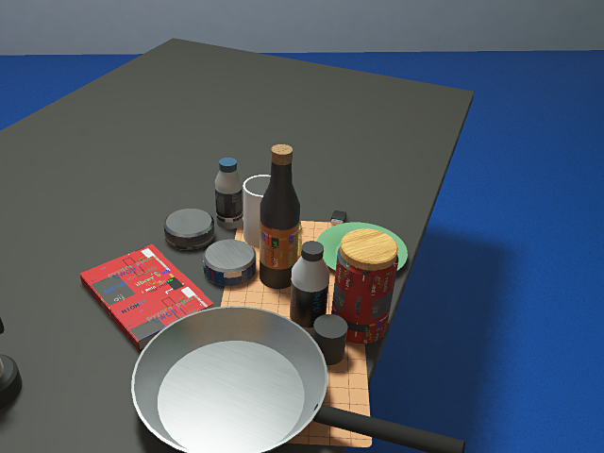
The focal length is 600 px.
The nearer to the camera, of pixel <35, 178> and the cylinder located at <330, 337>, is the cylinder located at <330, 337>.
Along the camera's viewing axis, pixel <417, 168> is 128.3 cm out.
Measured from the camera, pixel <503, 63> is 389.7 cm away.
Between the book located at <143, 293> and pixel <438, 110>, the object deeper in the scene is pixel <438, 110>.
